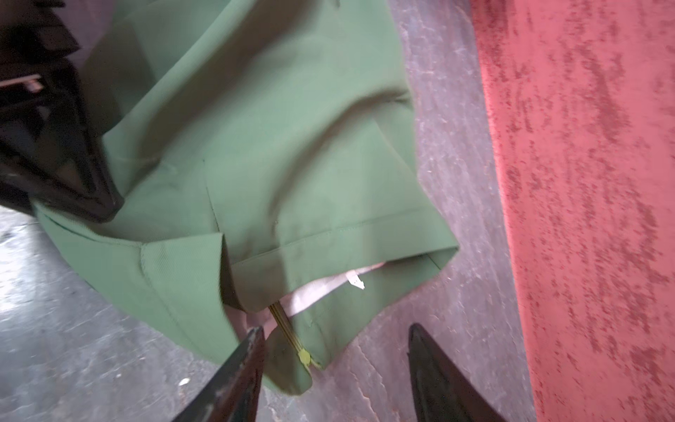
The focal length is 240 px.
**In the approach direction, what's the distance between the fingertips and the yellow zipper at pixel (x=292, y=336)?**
3.0 inches.

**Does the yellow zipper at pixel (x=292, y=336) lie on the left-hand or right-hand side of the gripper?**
Left.

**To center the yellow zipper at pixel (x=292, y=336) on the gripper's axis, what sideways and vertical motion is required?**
Left by 1.5 inches and down by 3.9 inches.

